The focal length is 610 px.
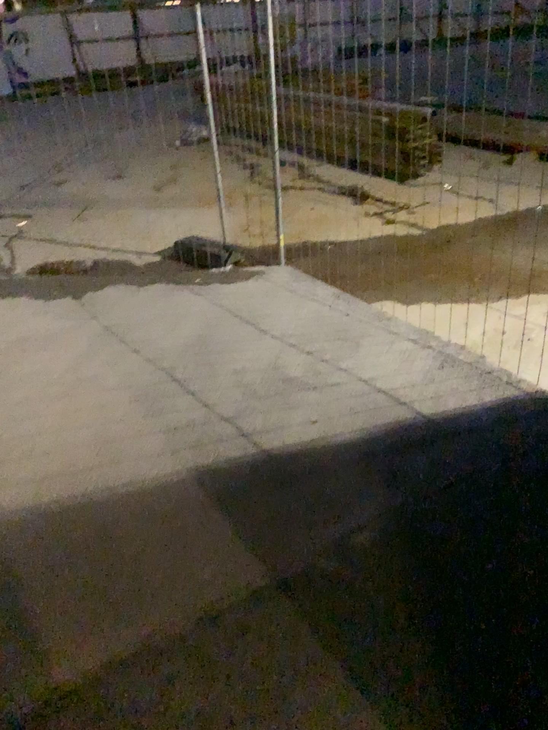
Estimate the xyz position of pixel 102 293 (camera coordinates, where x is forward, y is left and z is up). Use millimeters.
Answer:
(4234, 1189, 443)

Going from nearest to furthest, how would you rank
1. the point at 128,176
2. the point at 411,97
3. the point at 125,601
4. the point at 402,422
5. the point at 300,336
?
the point at 125,601
the point at 402,422
the point at 411,97
the point at 300,336
the point at 128,176

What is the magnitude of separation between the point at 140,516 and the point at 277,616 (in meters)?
0.65

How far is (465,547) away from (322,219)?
99.8 inches

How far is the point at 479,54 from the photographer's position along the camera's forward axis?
2.45 meters

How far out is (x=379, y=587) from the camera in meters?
1.68

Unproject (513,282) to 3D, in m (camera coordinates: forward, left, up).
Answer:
(4.18, -1.67, 0.52)

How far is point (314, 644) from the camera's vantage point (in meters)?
1.55

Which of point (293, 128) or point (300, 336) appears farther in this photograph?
point (293, 128)

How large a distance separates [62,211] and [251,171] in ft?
4.67

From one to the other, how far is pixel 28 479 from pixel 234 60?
3099mm

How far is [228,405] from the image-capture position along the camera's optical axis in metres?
2.68

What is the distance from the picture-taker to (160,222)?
440 centimetres

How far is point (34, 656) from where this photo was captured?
1587 mm

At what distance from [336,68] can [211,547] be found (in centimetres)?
257

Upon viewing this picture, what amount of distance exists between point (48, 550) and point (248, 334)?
169cm

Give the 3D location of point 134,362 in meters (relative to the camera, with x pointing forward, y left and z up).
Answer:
(3.18, 0.73, -0.03)

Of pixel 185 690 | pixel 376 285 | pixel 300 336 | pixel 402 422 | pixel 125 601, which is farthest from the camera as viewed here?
pixel 376 285

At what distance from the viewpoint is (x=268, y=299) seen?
379 centimetres

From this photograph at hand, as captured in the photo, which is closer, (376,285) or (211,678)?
(211,678)

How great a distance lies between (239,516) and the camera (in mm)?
2016

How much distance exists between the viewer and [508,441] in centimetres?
221
